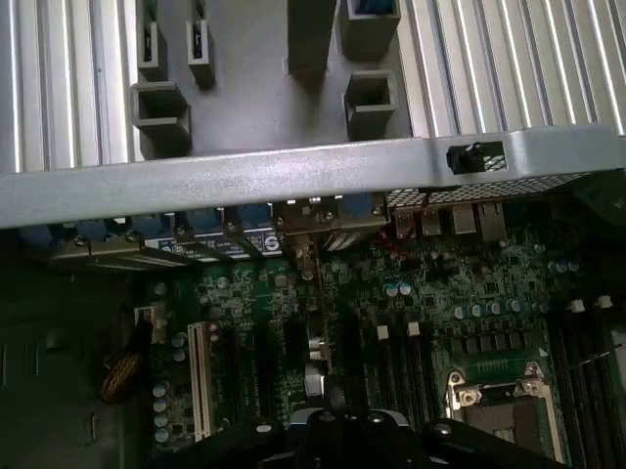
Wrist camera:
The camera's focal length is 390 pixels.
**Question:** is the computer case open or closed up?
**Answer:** open

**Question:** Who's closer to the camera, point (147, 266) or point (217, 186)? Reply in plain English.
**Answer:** Point (217, 186) sits closer.

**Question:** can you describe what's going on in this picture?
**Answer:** it's a look down into a computer case with a green circuit board full of slots, chips and capacitors. a silver metal edge of the case runs across the middle, with a ridged metal surface and grey plastic pieces above it. part of a dark gripper pokes in at the bottom.

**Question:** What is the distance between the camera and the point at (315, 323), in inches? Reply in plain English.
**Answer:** I'd estimate 10.3in.

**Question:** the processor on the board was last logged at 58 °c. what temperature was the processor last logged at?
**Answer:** it was last logged at 58 °c.

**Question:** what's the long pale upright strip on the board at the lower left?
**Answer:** an expansion card slot

